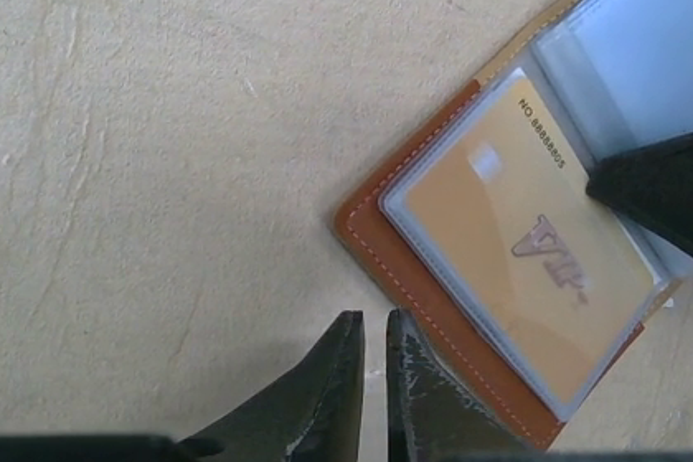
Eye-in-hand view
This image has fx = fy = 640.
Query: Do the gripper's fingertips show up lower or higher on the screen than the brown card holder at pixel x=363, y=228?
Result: Lower
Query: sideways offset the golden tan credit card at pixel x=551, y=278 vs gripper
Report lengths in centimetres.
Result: 5.0 to the right
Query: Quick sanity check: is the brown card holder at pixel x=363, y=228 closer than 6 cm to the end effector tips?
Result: Yes
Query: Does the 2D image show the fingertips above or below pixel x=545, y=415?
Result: Above
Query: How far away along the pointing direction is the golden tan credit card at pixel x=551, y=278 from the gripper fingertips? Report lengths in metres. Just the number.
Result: 0.033
